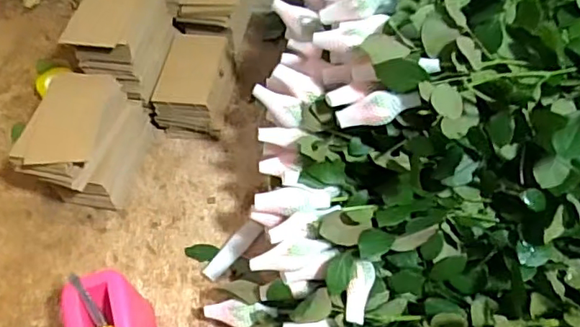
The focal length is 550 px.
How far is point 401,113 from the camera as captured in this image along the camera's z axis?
55.9cm

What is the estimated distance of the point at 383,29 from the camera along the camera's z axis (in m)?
0.558

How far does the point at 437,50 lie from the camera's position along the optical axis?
1.790 feet

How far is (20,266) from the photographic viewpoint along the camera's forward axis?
2.325 ft

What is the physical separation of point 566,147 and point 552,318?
0.174 meters

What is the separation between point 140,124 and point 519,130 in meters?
0.501

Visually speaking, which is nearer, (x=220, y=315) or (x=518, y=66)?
(x=518, y=66)

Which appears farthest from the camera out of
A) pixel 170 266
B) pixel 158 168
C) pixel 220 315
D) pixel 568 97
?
pixel 158 168

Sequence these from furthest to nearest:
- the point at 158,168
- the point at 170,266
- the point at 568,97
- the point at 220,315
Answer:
1. the point at 158,168
2. the point at 170,266
3. the point at 220,315
4. the point at 568,97

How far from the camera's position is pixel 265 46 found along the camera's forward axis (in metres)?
0.946

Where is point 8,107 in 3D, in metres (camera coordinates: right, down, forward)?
(-0.450, -0.089, 0.884)

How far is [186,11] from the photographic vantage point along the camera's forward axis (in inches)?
32.99

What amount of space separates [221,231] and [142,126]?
19.6 cm

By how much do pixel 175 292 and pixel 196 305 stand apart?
0.107 ft

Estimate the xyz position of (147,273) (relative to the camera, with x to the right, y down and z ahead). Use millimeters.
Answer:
(-181, 139, 698)

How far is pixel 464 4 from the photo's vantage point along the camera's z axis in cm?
55.7

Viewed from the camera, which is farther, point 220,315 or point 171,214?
point 171,214

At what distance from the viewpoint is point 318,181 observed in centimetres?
59.5

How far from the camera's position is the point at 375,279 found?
585 mm

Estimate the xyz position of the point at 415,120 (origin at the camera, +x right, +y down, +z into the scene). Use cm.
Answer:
(12.7, -4.3, 55.9)

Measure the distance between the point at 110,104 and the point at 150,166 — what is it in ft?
0.424

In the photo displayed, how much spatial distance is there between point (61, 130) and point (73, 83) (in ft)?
0.214
